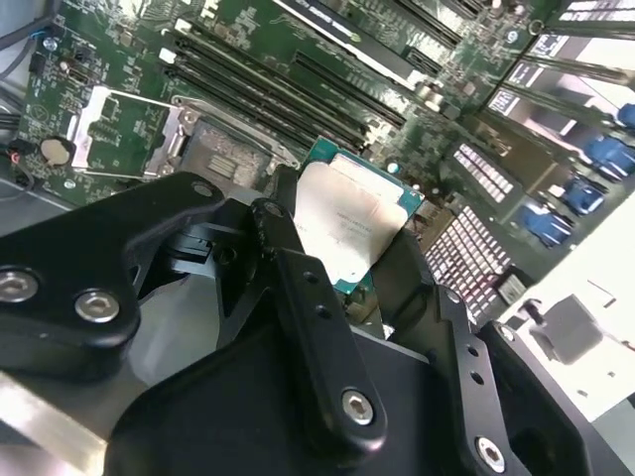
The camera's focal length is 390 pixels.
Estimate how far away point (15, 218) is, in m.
0.28
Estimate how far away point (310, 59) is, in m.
0.27
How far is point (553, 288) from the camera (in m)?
0.17
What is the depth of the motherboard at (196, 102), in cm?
28.3
